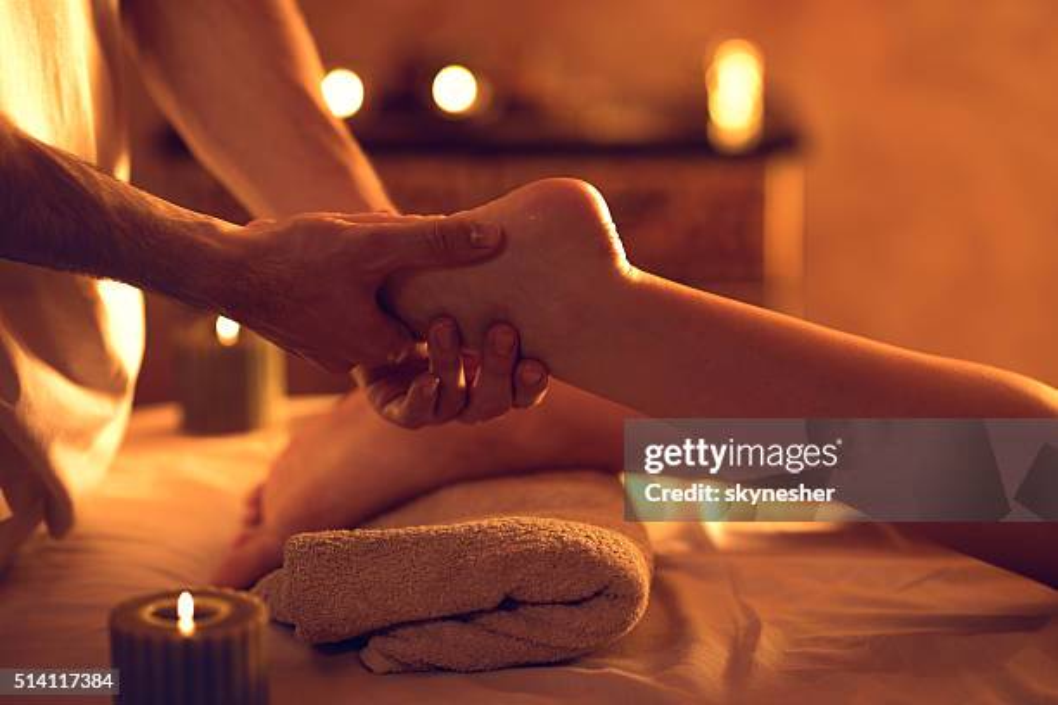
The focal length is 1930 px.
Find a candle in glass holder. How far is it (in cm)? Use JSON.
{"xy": [227, 377], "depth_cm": 127.0}
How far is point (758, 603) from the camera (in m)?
0.96
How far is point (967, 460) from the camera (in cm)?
97.3
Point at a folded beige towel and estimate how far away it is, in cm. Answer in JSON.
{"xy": [474, 576], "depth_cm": 86.7}
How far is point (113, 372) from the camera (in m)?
1.07
